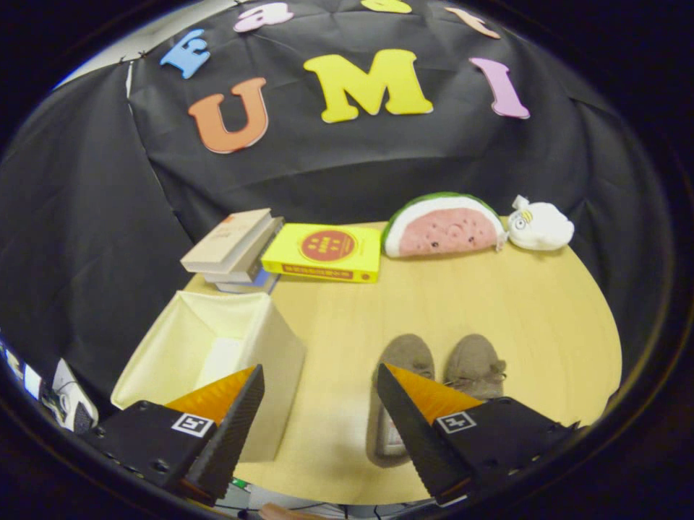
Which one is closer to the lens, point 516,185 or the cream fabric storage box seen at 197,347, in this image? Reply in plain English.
In the depth comparison of point 516,185 and the cream fabric storage box seen at 197,347, the closer one is the cream fabric storage box seen at 197,347.
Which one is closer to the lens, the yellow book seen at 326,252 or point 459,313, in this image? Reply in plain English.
In the depth comparison of the yellow book seen at 326,252 and point 459,313, the closer one is point 459,313.
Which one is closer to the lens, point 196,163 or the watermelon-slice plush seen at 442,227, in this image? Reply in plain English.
In the depth comparison of point 196,163 and the watermelon-slice plush seen at 442,227, the closer one is the watermelon-slice plush seen at 442,227.
